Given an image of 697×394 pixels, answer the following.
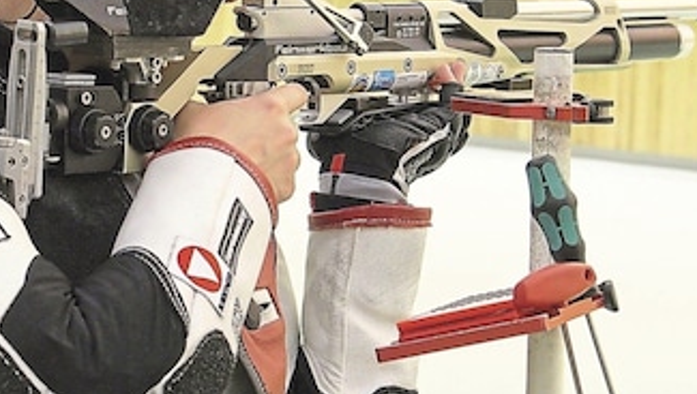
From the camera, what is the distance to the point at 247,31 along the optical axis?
1.28 meters

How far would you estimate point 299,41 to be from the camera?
1323 millimetres

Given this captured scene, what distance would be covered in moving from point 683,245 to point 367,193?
2175 millimetres

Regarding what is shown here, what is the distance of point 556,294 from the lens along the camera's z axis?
3.67 feet

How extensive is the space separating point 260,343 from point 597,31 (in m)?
0.68

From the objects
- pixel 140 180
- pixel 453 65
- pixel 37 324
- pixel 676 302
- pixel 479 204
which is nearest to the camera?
pixel 37 324

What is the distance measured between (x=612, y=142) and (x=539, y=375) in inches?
120

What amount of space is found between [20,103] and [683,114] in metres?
3.18

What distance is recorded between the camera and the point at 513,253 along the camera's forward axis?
333 centimetres

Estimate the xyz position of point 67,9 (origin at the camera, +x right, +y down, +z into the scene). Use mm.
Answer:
(-150, -100, 1050)

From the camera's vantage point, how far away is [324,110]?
1.34 meters

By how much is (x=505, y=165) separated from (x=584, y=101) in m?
2.88

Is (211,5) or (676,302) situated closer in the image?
(211,5)

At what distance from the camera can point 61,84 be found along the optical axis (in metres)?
1.08

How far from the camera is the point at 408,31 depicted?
4.92 feet

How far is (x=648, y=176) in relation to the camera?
4.04 m

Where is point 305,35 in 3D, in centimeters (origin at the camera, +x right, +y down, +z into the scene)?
(-3, -11, 133)

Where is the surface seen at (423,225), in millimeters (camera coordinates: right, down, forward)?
(49, 19, 1295)

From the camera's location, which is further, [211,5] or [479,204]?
[479,204]

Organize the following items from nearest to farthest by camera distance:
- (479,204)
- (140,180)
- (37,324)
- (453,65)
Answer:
(37,324)
(140,180)
(453,65)
(479,204)

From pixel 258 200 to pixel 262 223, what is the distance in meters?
0.01

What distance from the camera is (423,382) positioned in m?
2.82
